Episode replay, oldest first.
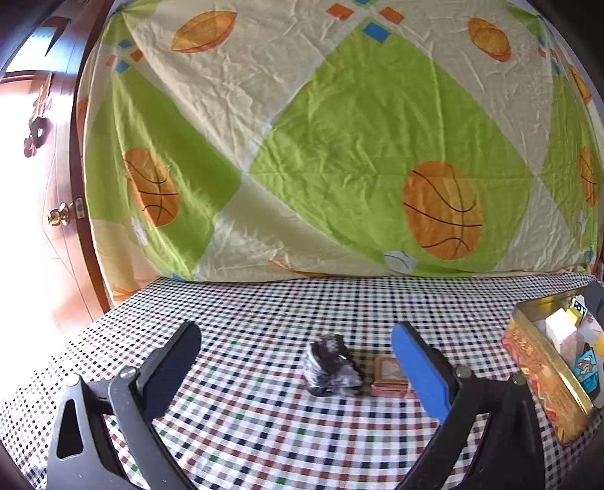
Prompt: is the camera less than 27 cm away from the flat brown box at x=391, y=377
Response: yes

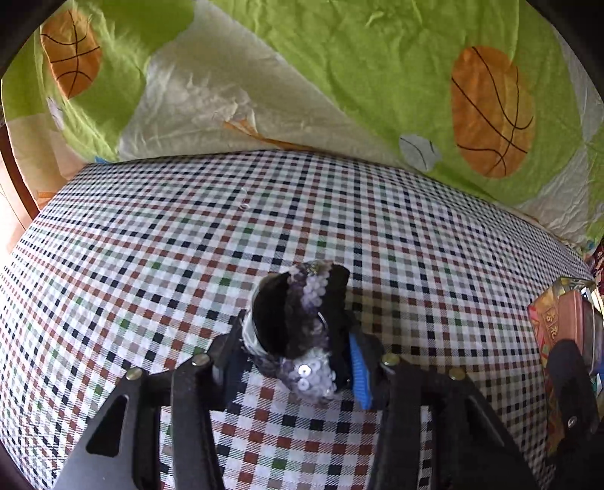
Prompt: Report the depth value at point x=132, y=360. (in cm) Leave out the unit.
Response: 10.1

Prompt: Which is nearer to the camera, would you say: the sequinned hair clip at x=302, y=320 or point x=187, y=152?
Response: sequinned hair clip at x=302, y=320

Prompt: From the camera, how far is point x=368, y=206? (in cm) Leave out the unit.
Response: 20.6

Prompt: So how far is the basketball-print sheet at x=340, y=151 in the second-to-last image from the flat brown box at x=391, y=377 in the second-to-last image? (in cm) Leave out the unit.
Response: 29.0

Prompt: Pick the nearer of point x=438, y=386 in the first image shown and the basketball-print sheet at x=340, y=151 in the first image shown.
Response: point x=438, y=386 in the first image shown

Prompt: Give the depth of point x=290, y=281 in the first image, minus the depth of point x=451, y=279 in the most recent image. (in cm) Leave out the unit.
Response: 25.5

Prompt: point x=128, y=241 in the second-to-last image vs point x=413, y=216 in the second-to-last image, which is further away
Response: point x=128, y=241 in the second-to-last image

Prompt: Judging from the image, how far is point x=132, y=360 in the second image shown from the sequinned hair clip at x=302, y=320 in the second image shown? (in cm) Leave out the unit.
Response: 10.4

